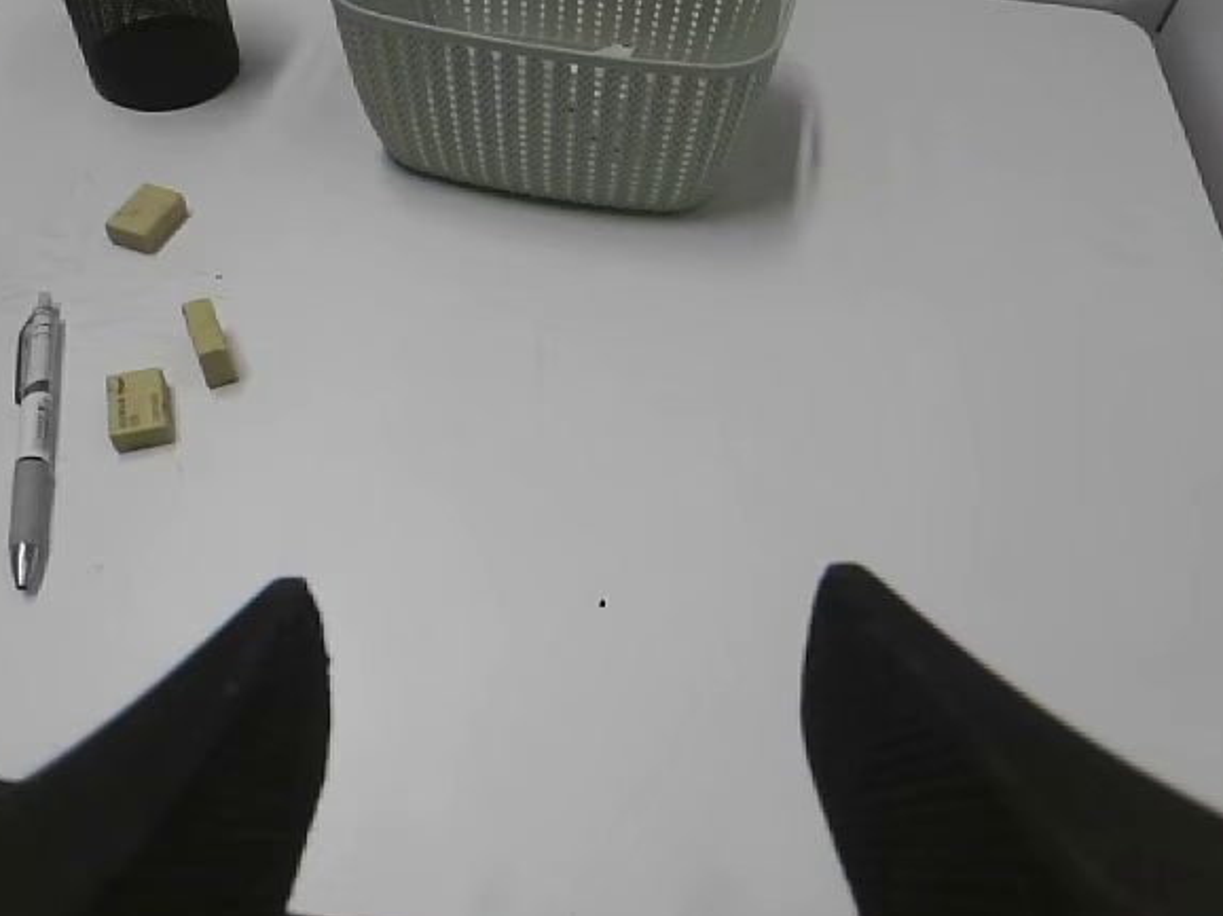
(1) How far does the eraser @ (140, 409) extend at its longest? Answer in a sentence.
Solution: It measures roughly 1.3 inches.
(2) Estimate the distance that separates the pen holder @ (144, 28) and the basket @ (568, 81). Tell me briefly.
Solution: Roughly 8.8 inches.
(3) Which is the more distant of the pen holder @ (144, 28) and the basket @ (568, 81)? Tell me briefly.
Solution: the pen holder
(4) how far away is the eraser @ (140, 409) from the camera in this shot
Tell me briefly.
Solution: Roughly 16.0 inches from the viewpoint.
